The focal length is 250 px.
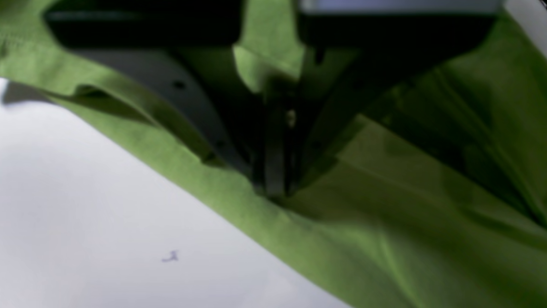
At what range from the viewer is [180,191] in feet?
0.366

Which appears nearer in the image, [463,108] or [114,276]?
[114,276]

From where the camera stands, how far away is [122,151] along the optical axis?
4.42 inches

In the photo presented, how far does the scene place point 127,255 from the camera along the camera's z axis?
0.341 ft

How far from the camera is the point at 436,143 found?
135 millimetres

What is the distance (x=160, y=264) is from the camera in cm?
10.5

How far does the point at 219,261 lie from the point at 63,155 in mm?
84

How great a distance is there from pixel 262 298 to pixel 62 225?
9.1 centimetres

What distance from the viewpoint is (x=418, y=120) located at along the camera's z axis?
138 mm

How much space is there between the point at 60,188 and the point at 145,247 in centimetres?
4.5

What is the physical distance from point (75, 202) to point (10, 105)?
2.23 inches

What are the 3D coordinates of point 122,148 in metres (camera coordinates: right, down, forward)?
(-0.069, -0.003, 0.113)

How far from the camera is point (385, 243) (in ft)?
0.371

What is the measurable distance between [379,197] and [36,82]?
16.8 cm

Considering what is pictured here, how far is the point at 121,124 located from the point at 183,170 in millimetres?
36

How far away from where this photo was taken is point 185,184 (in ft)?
0.368

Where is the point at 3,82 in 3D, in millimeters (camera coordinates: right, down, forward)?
(-128, -34, 112)

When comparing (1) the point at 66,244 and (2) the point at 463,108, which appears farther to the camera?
(2) the point at 463,108

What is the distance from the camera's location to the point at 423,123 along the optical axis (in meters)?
0.138

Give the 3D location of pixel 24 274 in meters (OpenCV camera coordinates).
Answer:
(-0.103, 0.050, 0.098)
